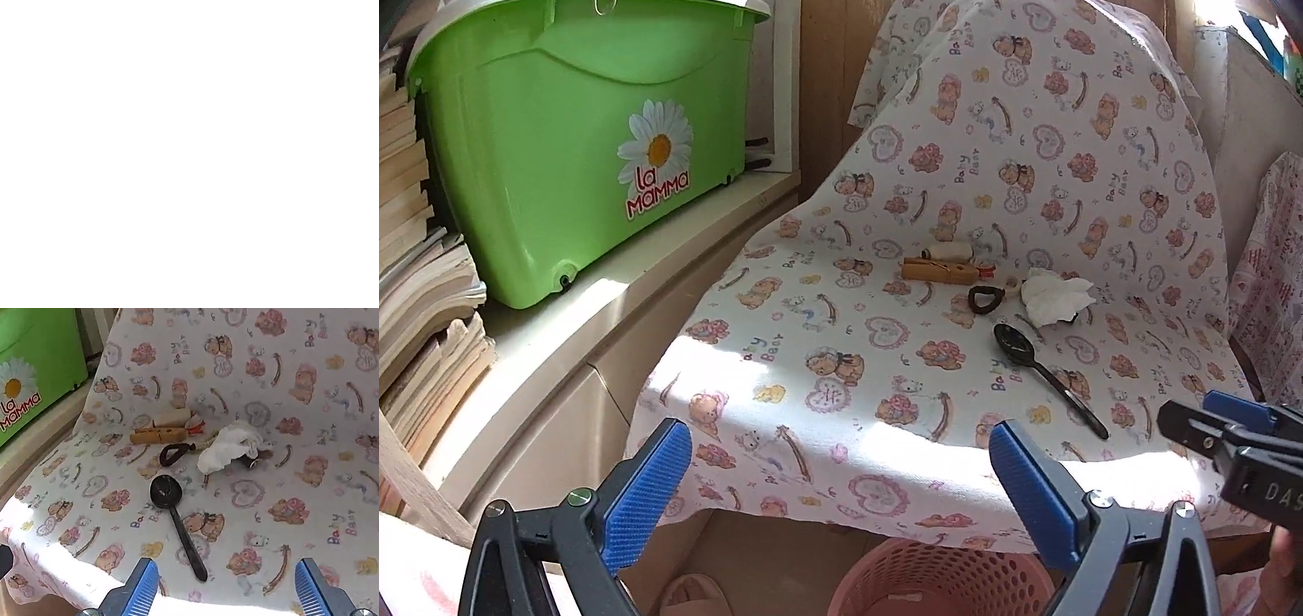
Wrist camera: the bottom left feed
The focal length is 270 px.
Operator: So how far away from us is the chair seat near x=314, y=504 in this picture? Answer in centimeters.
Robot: I'd estimate 21.0 cm.
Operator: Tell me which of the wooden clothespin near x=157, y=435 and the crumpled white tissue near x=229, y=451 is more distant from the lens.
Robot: The wooden clothespin lies farther out.
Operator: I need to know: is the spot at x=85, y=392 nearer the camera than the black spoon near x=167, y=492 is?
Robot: Nope
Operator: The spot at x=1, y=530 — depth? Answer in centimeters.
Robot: About 27.4 cm from the camera.
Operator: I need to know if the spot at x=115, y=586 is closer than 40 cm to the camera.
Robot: Yep
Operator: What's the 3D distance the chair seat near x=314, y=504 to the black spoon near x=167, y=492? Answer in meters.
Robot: That's roughly 0.134 m.
